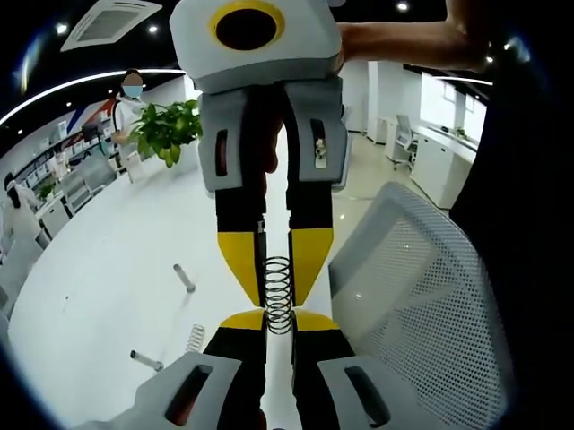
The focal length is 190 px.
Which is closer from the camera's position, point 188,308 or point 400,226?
point 400,226

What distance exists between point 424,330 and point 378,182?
2479 millimetres

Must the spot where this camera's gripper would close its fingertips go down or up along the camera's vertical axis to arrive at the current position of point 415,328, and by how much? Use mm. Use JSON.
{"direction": "down", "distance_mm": 70}

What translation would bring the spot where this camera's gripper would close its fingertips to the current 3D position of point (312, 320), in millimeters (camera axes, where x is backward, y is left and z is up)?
(28, -12, 9)

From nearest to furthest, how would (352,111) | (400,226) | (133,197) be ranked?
(400,226)
(133,197)
(352,111)

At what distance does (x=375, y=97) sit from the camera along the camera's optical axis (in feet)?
10.99

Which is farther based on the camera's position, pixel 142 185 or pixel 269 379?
pixel 142 185

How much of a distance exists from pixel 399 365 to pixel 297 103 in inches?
11.29

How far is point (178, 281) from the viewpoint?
0.28 m

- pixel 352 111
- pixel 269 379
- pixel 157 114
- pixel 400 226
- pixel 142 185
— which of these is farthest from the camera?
pixel 352 111

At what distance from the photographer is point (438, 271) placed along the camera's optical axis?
0.478 feet

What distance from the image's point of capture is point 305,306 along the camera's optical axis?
9.50 inches

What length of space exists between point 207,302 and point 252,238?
0.21 meters

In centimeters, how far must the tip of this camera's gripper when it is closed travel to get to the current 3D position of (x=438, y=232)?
16.4

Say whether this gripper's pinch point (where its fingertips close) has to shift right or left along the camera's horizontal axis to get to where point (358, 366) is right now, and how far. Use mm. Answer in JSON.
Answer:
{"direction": "right", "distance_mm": 23}

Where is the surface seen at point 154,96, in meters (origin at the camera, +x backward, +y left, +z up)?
(-3.950, 4.018, 4.009)

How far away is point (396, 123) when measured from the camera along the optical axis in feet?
7.48

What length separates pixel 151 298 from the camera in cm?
24.5

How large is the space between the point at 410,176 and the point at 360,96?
3.20 metres

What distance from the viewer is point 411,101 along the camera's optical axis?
10.242ft

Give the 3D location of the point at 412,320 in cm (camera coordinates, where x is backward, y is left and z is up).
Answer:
(-17.4, -16.2, -12.1)

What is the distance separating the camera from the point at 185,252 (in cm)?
33.5

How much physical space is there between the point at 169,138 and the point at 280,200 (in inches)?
18.97

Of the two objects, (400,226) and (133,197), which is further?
(133,197)

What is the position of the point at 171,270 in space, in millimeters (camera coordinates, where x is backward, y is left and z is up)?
(-297, 201, -87)

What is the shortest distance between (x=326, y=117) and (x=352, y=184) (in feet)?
7.67

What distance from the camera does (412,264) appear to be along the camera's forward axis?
0.608 ft
